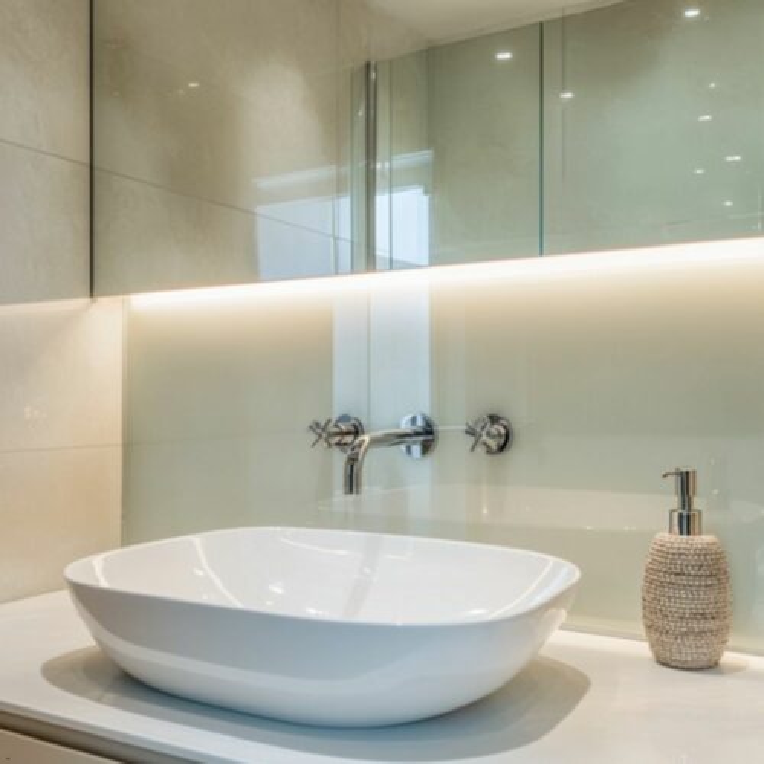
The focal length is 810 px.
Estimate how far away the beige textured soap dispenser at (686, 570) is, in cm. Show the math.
Opposite edges: (687, 468), (686, 670)
True size ≈ 23.0 cm
Size in the image = √((687 - 686)² + (670 - 468)²) = 202 px
Distance from the camera = focal length · true size / size in the image = 810 · 23.0 / 202 = 92.2 cm
